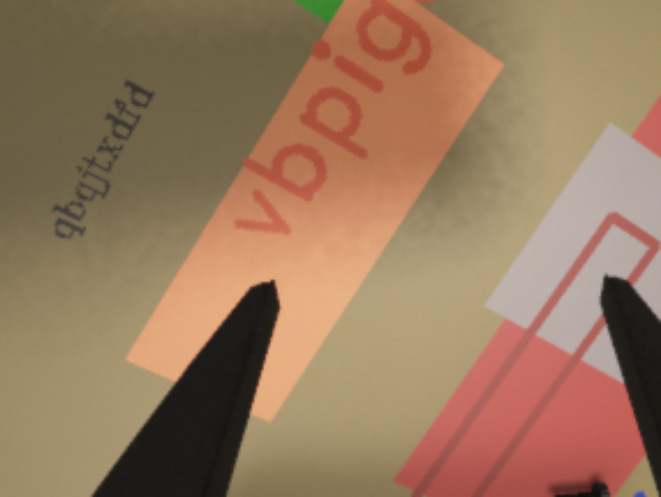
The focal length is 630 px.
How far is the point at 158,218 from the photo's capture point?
0.19 meters

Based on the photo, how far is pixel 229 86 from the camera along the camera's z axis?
17.4 centimetres

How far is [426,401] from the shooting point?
20.6 centimetres

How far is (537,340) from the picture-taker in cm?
19.9

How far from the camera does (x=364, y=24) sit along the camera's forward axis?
167 mm

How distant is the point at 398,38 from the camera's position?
0.17 metres

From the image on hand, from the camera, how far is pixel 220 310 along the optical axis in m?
0.20

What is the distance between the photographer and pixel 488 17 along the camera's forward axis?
6.50 inches
